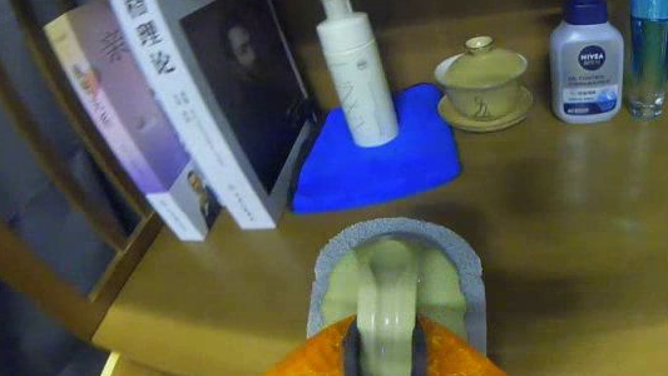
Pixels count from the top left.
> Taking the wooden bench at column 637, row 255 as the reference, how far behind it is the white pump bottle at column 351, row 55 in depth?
The white pump bottle at column 351, row 55 sits 10.3 centimetres further back.
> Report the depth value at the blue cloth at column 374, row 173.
The depth is 31.6 centimetres.
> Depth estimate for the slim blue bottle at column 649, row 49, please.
That's 23.6 centimetres.
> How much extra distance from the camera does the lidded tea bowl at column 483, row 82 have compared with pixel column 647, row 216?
Just about 8.6 centimetres.
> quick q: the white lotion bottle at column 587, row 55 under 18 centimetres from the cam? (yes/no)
no
